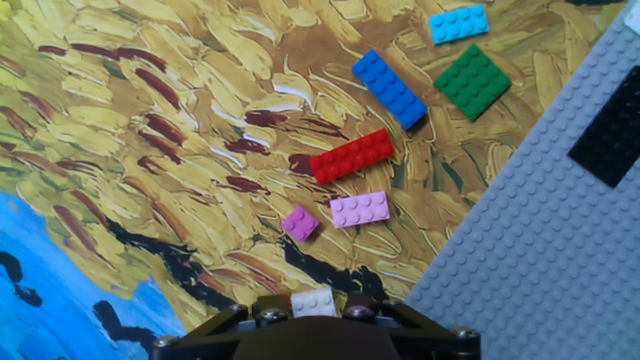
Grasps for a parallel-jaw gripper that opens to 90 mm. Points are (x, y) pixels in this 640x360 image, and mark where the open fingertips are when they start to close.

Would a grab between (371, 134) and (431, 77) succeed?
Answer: No

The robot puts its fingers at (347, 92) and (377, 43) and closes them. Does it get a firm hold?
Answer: Yes

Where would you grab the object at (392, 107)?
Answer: [[369, 110], [406, 70]]

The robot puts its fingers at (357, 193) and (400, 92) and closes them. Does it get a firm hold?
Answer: No

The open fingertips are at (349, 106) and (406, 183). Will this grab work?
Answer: Yes

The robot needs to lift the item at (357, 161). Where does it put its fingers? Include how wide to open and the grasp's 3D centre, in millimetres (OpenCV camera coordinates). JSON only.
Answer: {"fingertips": [[292, 172], [410, 143]], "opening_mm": 70, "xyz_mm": [16, -10, 261]}

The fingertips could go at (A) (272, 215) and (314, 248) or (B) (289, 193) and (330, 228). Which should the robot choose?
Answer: A

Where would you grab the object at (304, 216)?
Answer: [[276, 201], [325, 245]]

